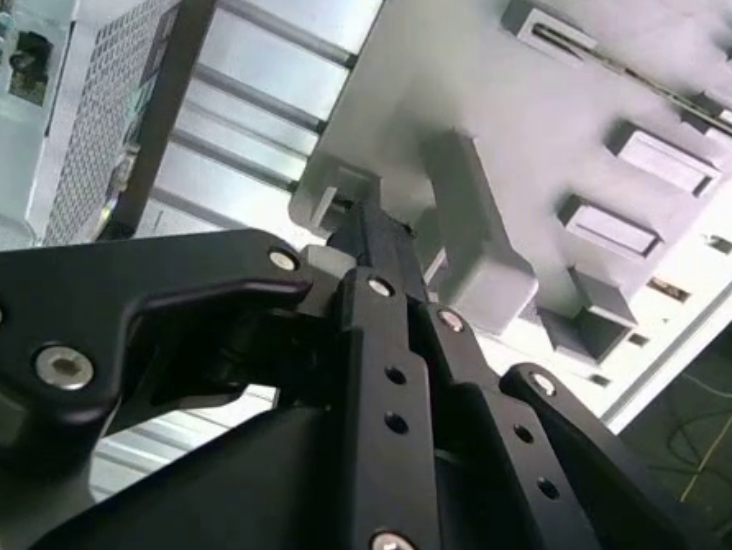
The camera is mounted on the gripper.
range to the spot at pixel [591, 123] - 0.353 metres.
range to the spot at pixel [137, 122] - 0.325 metres.
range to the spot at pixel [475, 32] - 0.328 metres.
